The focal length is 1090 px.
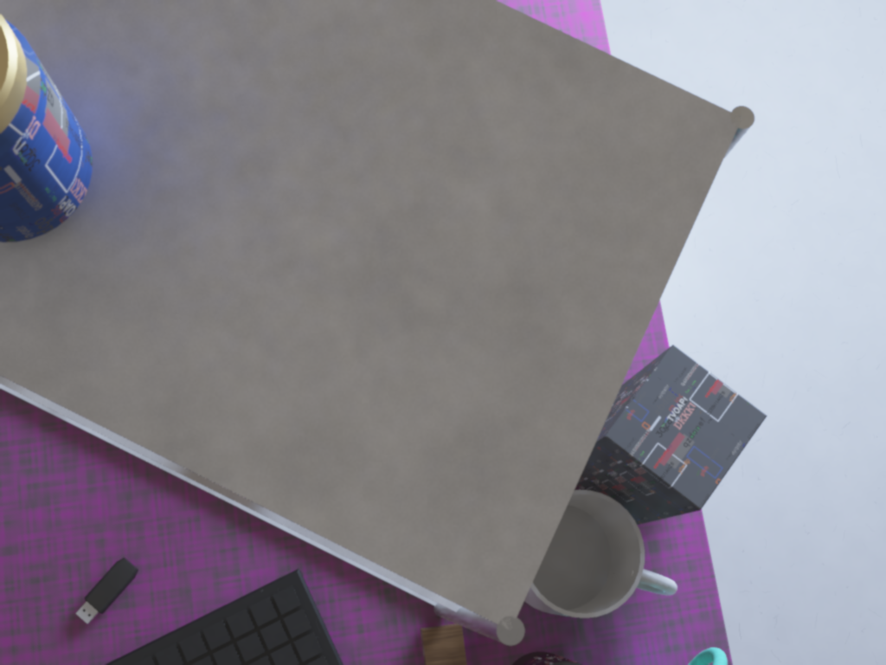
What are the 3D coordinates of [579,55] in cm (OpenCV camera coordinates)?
(6.1, -12.4, 49.1)

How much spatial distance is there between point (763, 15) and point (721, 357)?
0.599 meters

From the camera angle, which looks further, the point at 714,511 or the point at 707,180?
the point at 714,511

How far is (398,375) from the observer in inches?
17.83

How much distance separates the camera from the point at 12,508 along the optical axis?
84.3 cm

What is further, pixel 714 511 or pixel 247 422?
pixel 714 511

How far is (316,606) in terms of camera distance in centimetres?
83.1

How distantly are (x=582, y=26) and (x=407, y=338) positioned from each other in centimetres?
59.6

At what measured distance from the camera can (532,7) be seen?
0.969m

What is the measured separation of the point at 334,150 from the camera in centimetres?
47.3

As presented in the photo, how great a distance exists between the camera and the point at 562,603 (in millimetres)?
850

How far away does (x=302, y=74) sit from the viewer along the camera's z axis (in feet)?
1.576

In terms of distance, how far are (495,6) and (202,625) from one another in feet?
1.741

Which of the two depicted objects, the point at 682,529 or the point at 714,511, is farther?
the point at 714,511

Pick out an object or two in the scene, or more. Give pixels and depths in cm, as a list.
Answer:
- mug (593, 561): 85.9 cm

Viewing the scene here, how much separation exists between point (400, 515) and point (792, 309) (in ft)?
4.630

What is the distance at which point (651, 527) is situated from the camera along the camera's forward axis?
87.2cm

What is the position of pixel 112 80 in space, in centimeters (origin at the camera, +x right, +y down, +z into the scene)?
(-14.3, -10.9, 47.4)
